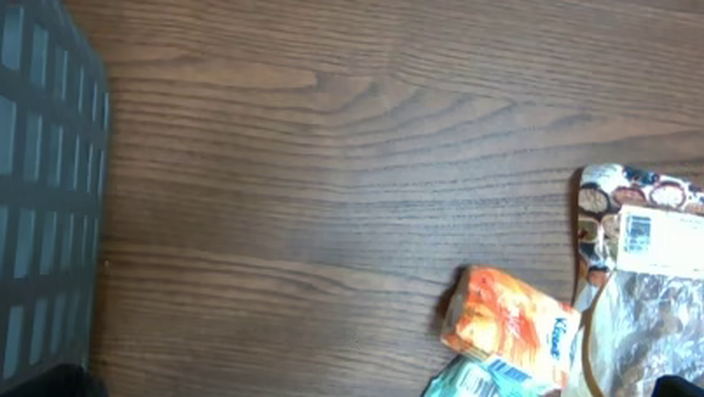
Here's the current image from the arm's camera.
camera to pixel (496, 242) longer than camera to pixel (96, 123)?
(A) Yes
(B) No
A
Estimate the camera's range to pixel (643, 350).
(A) 869 millimeters
(B) 337 millimeters
(C) 541 millimeters
B
Is pixel (271, 83) less than 800 millimeters away from where the picture was taken?
(A) No
(B) Yes
B
